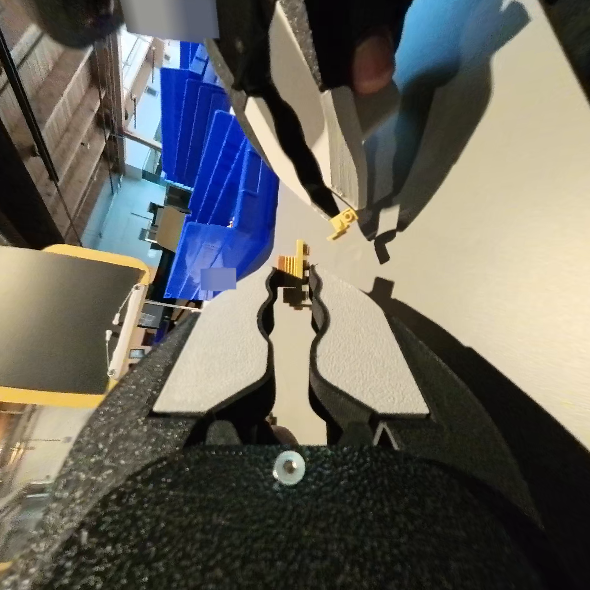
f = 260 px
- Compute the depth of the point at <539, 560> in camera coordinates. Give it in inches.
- It's roughly 1.7 inches from the lens.
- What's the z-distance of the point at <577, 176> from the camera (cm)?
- Close to 8.7 centimetres.
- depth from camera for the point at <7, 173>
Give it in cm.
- Estimated at 262.3 centimetres.
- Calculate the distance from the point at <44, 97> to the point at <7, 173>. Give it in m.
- 2.718 metres
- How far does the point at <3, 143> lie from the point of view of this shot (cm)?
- Its depth is about 227.7 centimetres.
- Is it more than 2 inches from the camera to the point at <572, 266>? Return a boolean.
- true
